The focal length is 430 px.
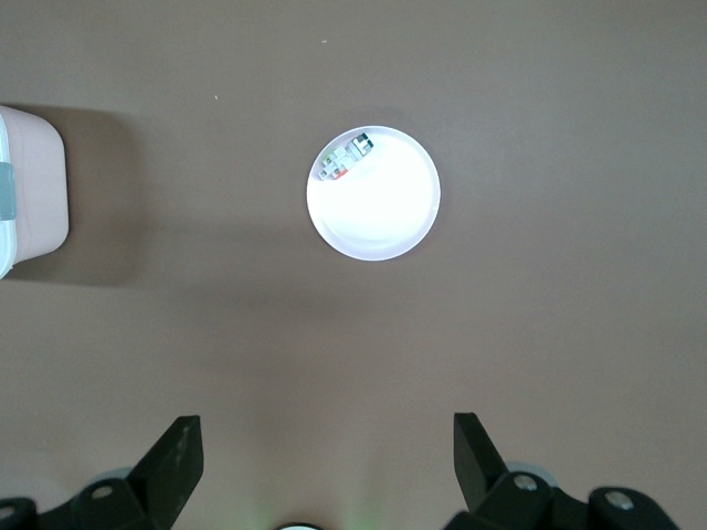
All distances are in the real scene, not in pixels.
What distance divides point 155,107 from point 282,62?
0.191 m

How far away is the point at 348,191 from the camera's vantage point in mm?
608

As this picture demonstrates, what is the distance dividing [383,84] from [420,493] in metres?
0.634

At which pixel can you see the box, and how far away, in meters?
(28,188), 0.525 meters

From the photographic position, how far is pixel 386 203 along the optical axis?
60.8 centimetres

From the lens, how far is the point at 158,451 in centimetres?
12.4

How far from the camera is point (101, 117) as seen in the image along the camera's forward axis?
0.603m

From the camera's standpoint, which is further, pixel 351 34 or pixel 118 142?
pixel 118 142

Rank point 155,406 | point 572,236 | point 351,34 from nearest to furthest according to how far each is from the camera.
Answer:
point 351,34
point 572,236
point 155,406

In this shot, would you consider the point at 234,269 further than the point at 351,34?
Yes

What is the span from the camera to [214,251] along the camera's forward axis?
63.4 cm

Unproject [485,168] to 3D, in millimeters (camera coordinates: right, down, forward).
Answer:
(181, -137, 596)

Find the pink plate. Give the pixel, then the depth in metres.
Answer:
[387,221], 0.613 metres

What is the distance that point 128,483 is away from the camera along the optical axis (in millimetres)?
113

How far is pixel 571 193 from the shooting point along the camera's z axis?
597 millimetres

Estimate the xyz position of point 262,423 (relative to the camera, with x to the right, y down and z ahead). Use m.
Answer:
(-0.150, 0.252, 0.684)

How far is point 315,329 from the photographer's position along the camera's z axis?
0.650 metres

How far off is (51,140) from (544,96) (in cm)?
67.2

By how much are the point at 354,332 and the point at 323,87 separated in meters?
0.354
